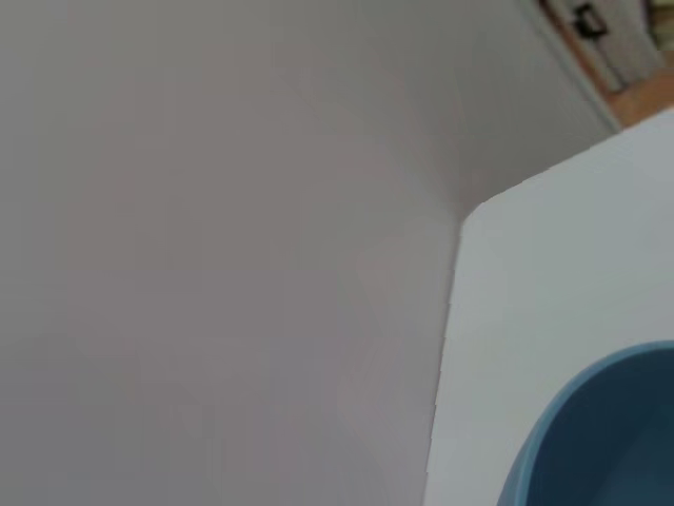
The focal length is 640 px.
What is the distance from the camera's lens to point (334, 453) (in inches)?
17.64

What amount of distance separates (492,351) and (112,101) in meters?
0.353

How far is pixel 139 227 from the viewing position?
0.396 metres

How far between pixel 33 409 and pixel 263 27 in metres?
0.374

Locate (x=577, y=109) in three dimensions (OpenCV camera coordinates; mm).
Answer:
(435, -258, 1137)

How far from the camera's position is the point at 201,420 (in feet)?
1.252

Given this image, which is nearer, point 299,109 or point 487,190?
point 299,109

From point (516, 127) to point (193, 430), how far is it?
688 millimetres

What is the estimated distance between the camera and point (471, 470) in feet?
1.572

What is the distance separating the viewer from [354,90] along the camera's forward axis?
63.3 cm

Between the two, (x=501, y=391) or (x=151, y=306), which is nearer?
(x=151, y=306)

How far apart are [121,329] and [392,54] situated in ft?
1.563

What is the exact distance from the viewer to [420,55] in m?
0.763

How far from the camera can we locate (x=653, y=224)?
0.501 metres

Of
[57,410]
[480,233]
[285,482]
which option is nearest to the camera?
[57,410]

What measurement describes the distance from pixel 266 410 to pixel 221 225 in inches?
5.11

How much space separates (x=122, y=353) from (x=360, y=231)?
25.8 centimetres

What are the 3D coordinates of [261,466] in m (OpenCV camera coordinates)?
(-0.042, 0.131, 0.401)

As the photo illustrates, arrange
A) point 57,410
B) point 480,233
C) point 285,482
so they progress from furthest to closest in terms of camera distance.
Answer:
1. point 480,233
2. point 285,482
3. point 57,410

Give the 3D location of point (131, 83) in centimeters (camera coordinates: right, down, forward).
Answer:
(-13.3, -11.5, 43.2)

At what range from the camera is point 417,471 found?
0.503 meters

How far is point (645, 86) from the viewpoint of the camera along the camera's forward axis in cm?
197.1
